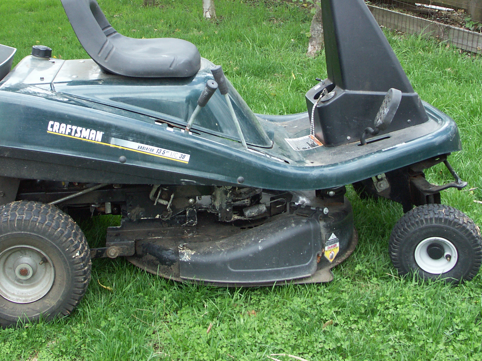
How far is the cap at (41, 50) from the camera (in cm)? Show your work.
Endpoints: (31, 50), (52, 52)
Physical span ~ 6.3 cm
Span in the image = sqrt((52 - 31)**2 + (52 - 50)**2) = 21 px
Focal length ~ 660 px
Distance from the camera = focal length * physical span / span in the image = 660 * 6.3 / 21 = 198.0 cm
